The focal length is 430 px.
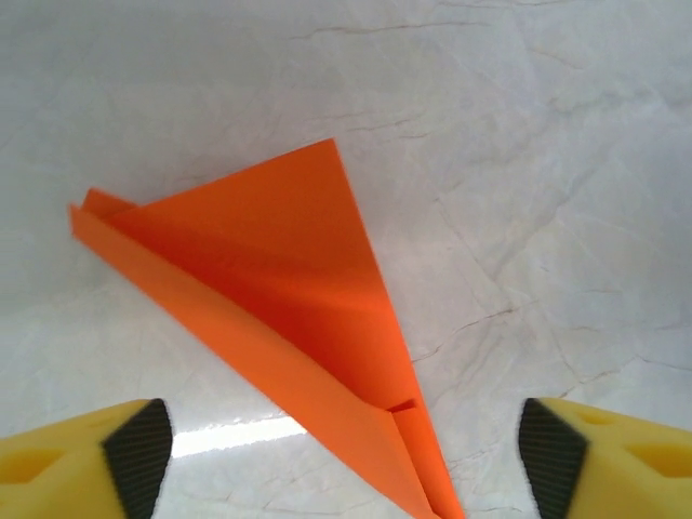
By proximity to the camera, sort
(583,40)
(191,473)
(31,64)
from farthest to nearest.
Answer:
(583,40), (191,473), (31,64)

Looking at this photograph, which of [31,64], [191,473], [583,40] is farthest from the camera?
[583,40]

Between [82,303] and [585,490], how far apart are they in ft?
0.44

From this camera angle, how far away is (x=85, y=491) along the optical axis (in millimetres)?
65

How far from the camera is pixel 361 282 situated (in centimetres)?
14.4

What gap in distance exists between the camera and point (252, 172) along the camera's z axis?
0.13 meters

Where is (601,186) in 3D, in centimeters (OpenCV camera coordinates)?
(11.2, -3.2, 18.1)

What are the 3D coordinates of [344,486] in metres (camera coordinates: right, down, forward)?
(0.002, 0.087, 0.163)

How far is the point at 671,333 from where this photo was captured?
0.21 m

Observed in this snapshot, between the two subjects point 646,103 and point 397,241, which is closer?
point 397,241

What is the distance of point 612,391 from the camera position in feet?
0.66

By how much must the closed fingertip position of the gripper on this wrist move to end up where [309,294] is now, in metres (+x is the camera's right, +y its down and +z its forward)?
(-0.011, -0.024, 0.046)

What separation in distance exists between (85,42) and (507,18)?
141 millimetres

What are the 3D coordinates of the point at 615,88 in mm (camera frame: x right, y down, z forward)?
(115, -72, 175)

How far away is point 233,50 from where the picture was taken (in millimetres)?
128

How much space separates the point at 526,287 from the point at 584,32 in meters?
0.10

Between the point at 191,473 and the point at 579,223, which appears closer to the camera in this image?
the point at 191,473

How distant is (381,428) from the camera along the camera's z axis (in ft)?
0.49

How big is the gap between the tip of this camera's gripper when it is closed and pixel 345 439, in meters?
0.07

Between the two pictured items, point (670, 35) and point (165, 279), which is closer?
point (165, 279)

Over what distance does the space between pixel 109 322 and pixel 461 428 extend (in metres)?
0.14

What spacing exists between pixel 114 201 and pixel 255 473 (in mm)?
104

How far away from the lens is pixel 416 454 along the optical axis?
16.6cm

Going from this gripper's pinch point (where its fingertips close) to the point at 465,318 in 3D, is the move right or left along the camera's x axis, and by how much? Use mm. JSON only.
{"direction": "right", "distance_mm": 49}

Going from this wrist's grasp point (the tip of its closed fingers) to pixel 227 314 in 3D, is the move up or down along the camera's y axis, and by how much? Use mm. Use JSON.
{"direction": "up", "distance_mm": 19}

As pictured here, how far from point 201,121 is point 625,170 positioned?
0.576 ft

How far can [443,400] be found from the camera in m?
0.17
